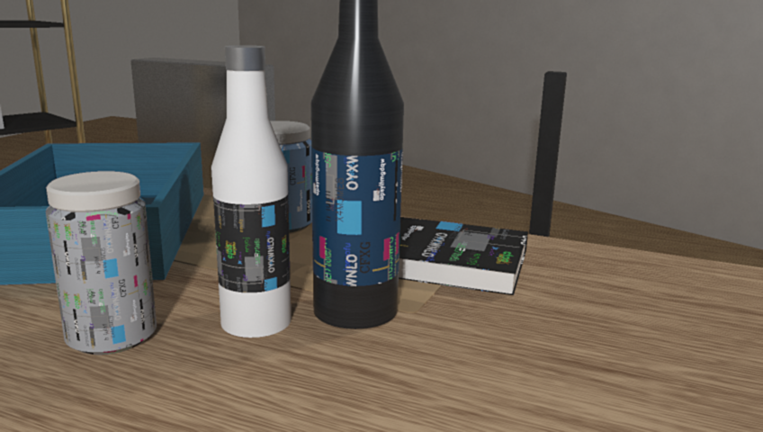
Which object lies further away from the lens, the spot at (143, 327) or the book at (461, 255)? That would be the book at (461, 255).
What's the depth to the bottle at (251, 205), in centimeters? Estimated at 50.2 centimetres.
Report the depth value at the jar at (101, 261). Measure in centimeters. Its depth is about 47.7 centimetres.
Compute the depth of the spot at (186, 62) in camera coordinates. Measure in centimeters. Somewhere near 217.7 centimetres.
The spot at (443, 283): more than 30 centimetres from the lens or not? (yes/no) Yes.
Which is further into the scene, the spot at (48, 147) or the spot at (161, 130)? The more distant is the spot at (161, 130).
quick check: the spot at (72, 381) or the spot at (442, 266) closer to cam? That would be the spot at (72, 381).
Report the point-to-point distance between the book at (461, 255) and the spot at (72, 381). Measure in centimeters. My estimate is 36.6 centimetres.
